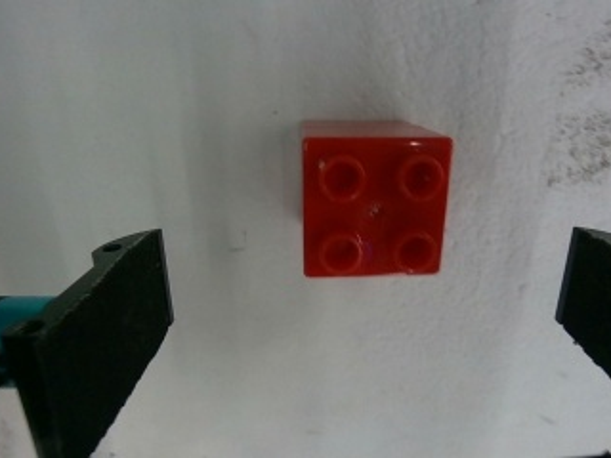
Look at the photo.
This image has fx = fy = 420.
What's the depth of the spot at pixel <464, 226> in this frame in centimetres? 14.0 cm.
does the camera sit more than 3.6 cm from the small red brick at <377, 201> Yes.
Quick sanity check: the spot at pixel <520, 73> more than 7 cm out from the camera? Yes.
What is the depth value of the spot at pixel <371, 119> in centimetres? 12.6 cm.
